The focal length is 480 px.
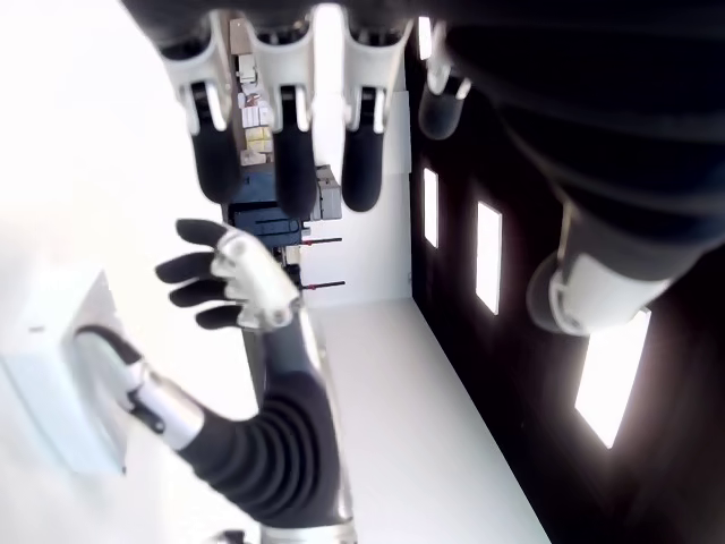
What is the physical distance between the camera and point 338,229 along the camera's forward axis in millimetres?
4919

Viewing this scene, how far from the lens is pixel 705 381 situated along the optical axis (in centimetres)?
190.7

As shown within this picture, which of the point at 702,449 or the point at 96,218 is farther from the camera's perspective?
the point at 702,449

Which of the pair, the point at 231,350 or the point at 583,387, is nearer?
the point at 231,350

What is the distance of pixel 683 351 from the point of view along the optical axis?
81.28 inches

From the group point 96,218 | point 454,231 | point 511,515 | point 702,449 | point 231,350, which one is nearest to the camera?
point 96,218

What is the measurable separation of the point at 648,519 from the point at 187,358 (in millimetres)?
3034

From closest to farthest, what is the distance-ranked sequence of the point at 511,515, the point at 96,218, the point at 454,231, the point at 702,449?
the point at 96,218, the point at 702,449, the point at 511,515, the point at 454,231

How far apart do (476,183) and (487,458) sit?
2.306 m

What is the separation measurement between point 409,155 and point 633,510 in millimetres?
4020

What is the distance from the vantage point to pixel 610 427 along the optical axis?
222.2 cm

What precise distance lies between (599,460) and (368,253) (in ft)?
10.661

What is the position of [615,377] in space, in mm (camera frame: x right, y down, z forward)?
(1379, 556, 2201)

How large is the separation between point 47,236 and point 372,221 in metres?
4.841

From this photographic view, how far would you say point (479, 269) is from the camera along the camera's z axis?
3897mm

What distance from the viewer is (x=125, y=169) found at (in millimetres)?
254

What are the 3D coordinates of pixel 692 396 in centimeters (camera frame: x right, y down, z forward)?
(183.8, 67.0, 198.1)

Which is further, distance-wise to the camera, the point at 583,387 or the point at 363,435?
the point at 363,435

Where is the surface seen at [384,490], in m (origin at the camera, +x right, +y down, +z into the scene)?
(0.187, 1.571, 3.187)

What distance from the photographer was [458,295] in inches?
172.93

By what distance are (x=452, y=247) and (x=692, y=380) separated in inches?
108.81

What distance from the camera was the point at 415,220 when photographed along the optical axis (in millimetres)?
5032

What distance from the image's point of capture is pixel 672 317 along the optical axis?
84.40 inches
